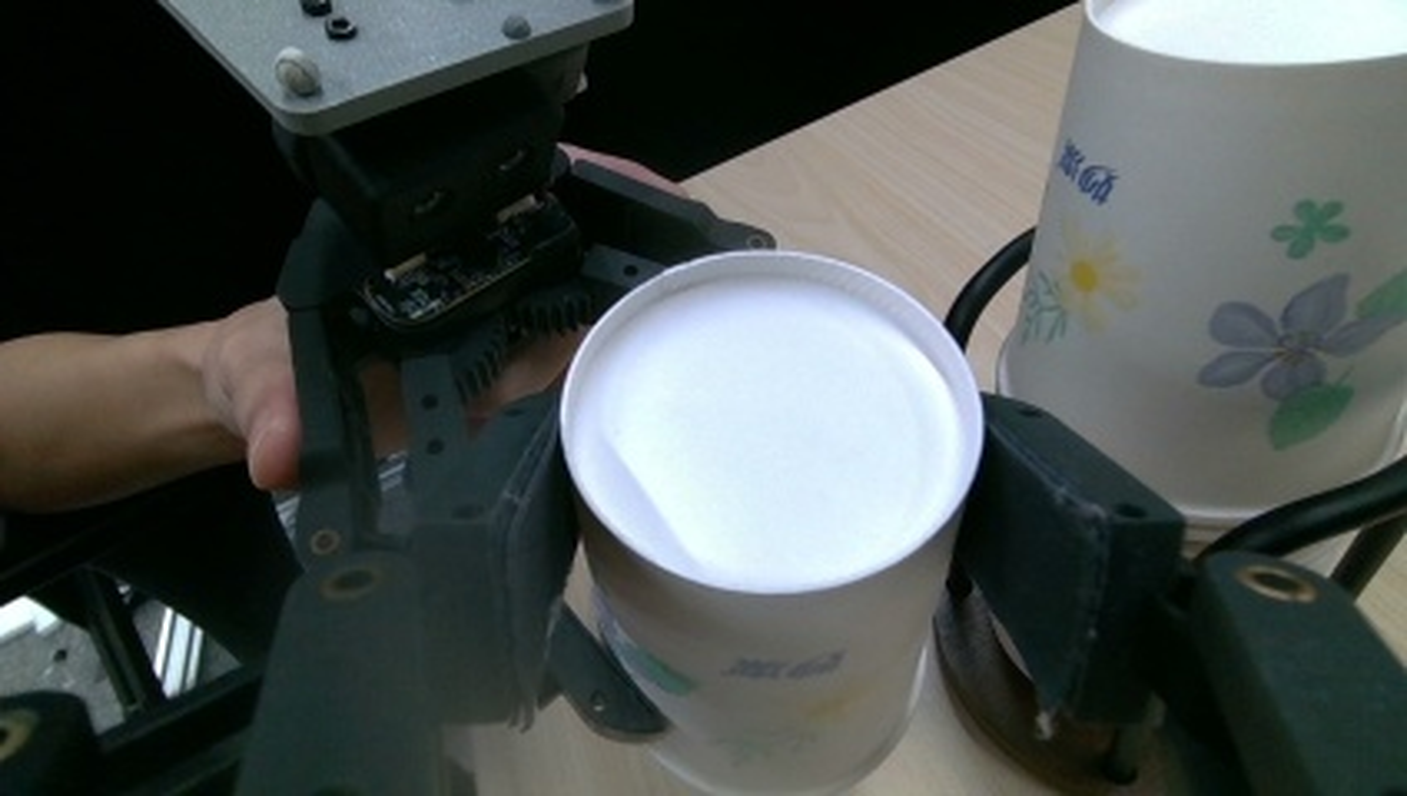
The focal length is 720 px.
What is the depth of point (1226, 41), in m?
0.095
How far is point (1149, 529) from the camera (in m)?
0.068
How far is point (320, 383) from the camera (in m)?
0.135
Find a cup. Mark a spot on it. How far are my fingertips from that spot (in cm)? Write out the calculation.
Where the fingertips would meet: at (759, 439), depth ≈ 11.2 cm
Cup: at (774, 409), depth ≈ 8.6 cm
Forward = object depth - fingertip depth = 8.6 - 11.2 = -2.6 cm
Right of the fingertips ≈ 0.0 cm
Down from the fingertips ≈ -0.5 cm
Total distance = √(forward² + right² + down²) = √((-2.6)² + 0.0² + (-0.5)²) = 2.6 cm
